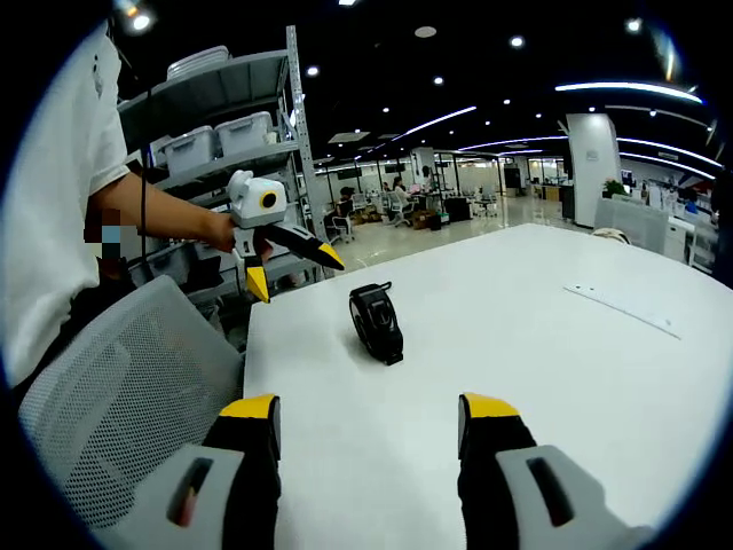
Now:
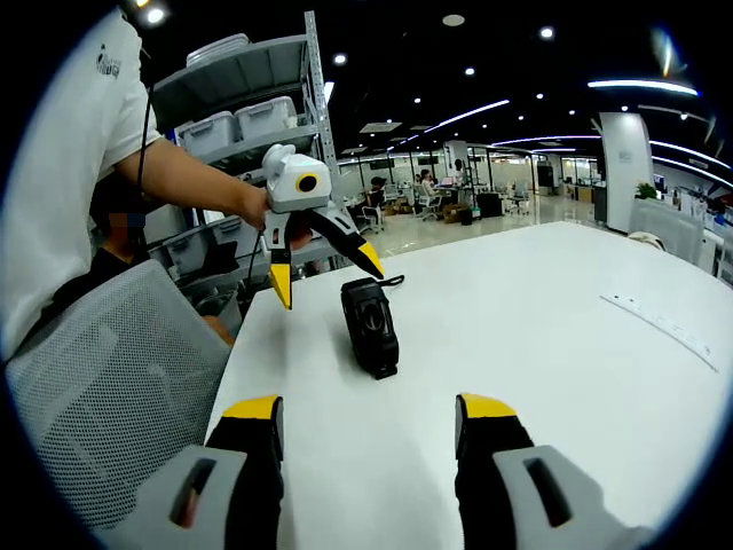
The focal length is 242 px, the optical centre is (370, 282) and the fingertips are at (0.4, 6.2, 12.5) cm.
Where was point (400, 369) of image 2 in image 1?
[404, 356]
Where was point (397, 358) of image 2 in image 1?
[402, 346]
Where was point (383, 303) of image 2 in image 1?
[388, 302]
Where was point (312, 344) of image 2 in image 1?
[322, 344]
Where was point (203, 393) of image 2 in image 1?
[223, 400]
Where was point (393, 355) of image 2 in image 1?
[398, 345]
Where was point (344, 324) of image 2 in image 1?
[350, 325]
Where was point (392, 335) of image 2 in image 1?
[396, 328]
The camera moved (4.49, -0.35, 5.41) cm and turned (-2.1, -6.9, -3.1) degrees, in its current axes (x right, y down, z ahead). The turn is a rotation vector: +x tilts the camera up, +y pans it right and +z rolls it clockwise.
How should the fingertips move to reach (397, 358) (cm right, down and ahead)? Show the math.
Match in image 1: (402, 346)
Lens distortion: small
Without the rotation = (402, 346) rotated by (2.1, 6.9, 3.1) degrees = (428, 340)
Shift in x = 428 − 397 = 31 px
Pixels from centre = 428 − 370 = 58 px
Depth = (focal length × move right − pixels from centre × move ahead) / shift = (242 × 4.49 − 58 × 5.41) / 31 = (1086.58 − 313.78) / 31 = 772.8 / 31 = 24.9 cm
Right of the camera ≈ 2.9 cm
Down from the camera ≈ 8.1 cm
Offset = (right, down, depth) − fingertips = (2.9, 8.1, 24.9) − (0.4, 6.2, 12.5) = (2.5, 1.9, 12.4) cm
Between the fingers? no
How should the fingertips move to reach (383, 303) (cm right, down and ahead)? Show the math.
Match in image 1: (388, 302)
Lens distortion: small
Without the rotation = (388, 302) rotated by (2.1, 6.9, 3.1) degrees = (417, 295)
Shift in x = 417 − 383 = 34 px
Pixels from centre = 417 − 370 = 47 px
Depth = (focal length × move right − pixels from centre × move ahead) / shift = (242 × 4.49 − 47 × 5.41) / 34 = (1086.58 − 254.27) / 34 = 832.31 / 34 = 24.5 cm
Right of the camera = (x − centre x) × depth / focal length = (383 − 370) × 24.5 / 242 = 1.3 cm
Down from the camera = (y − centre y) × depth / focal length = (303 − 282) × 24.5 / 242 = 2.1 cm
Offset = (right, down, depth) − fingertips = (1.3, 2.1, 24.5) − (0.4, 6.2, 12.5) = (0.9, -4.1, 12.0) cm
Between the fingers? no
